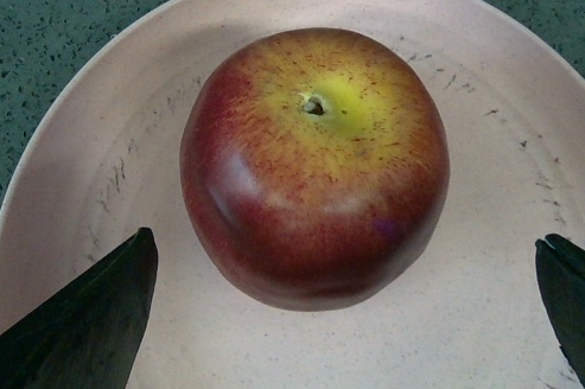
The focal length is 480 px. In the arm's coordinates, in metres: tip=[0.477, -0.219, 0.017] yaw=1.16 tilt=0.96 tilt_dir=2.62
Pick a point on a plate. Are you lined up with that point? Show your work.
Plate: pixel (452, 346)
Going straight down, the gripper lands at: (334, 255)
Error right in the image: about 0.058 m
Error up in the image: about -0.016 m
Image right, in the arm's axes = (cos(yaw), sin(yaw)) = (cos(1.16), sin(1.16)) = (0.399, 0.917)
Image up, in the arm's axes = (-sin(yaw), cos(yaw)) = (-0.917, 0.399)
Move = error right * image right + error up * image up = 0.058 * (0.399, 0.917) + (-0.016) * (-0.917, 0.399) = (0.038, 0.047) m
New position = tip + move = (0.477, -0.219) + (0.038, 0.047) = (0.515, -0.172) m
Length of the move = sqrt(0.038^2 + 0.047^2) = 0.060 m
Lined up (within 0.02 m)? 0.060 >= 0.02, so no
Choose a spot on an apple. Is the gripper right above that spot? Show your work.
Apple: pixel (316, 157)
Going straight down, the gripper lands at: (334, 255)
Error right in the image: about -0.005 m
Error up in the image: about 0.022 m
Image right, in the arm's axes = (cos(yaw), sin(yaw)) = (cos(1.16), sin(1.16)) = (0.399, 0.917)
Image up, in the arm's axes = (-sin(yaw), cos(yaw)) = (-0.917, 0.399)
Move = error right * image right + error up * image up = -0.005 * (0.399, 0.917) + 0.022 * (-0.917, 0.399) = (-0.022, 0.004) m
New position = tip + move = (0.477, -0.219) + (-0.022, 0.004) = (0.455, -0.215) m
Length of the move = sqrt((-0.022)^2 + 0.004^2) = 0.022 m
Lined up (within 0.02 m)? 0.022 >= 0.02, so no
